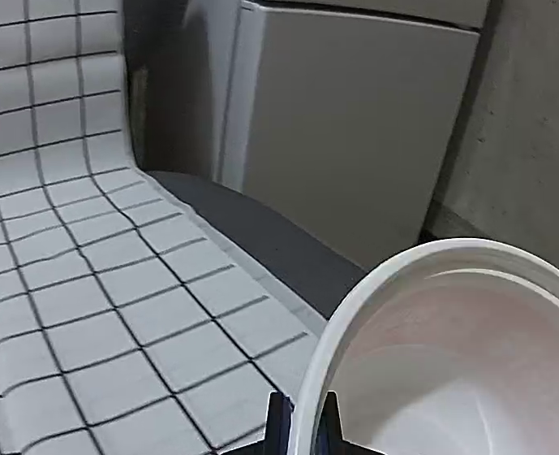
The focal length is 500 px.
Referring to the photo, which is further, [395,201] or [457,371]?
[395,201]

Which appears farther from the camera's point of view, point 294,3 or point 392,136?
point 392,136

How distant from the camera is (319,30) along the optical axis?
549mm

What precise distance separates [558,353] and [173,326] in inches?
7.97

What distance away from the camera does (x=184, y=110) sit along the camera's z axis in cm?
64.6

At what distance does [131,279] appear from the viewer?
0.311 metres

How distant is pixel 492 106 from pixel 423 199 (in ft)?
0.779

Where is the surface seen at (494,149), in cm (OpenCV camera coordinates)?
(42.3, -16.4, 92.3)

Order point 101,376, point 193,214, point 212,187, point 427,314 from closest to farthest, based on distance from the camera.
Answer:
1. point 427,314
2. point 101,376
3. point 193,214
4. point 212,187

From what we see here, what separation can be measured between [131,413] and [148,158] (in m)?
0.521

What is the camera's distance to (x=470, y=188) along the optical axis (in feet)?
3.238

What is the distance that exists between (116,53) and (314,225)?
15.86 inches

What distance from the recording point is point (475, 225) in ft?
3.276

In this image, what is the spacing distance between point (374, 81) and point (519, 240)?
0.495 m

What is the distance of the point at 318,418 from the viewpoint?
9.8 centimetres

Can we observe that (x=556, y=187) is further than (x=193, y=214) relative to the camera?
Yes

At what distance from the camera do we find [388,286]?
129 mm

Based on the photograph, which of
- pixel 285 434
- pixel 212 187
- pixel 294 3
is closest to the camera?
pixel 285 434

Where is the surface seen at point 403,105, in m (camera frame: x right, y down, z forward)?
(0.187, -0.190, 0.735)

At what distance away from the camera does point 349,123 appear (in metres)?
0.673

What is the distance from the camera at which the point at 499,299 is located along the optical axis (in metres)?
0.153

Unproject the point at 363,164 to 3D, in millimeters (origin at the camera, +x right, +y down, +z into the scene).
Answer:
(126, -96, 744)

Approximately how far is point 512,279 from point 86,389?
0.200 m
